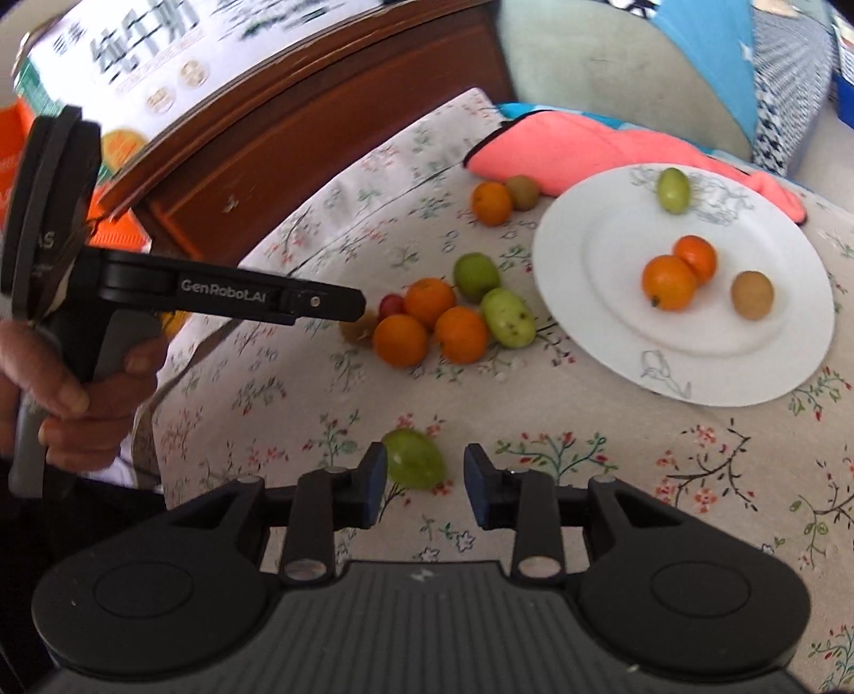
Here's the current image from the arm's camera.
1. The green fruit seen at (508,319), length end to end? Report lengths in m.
Best guess, 0.036 m.
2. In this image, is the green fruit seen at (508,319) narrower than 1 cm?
no
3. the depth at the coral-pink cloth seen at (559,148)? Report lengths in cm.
28.2 cm, roughly.
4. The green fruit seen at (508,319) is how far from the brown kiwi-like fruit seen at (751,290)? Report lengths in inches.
It's about 5.5 in.
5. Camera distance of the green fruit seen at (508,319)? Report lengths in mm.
I'd estimate 205 mm.
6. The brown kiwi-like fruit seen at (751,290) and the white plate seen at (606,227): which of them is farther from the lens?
the white plate
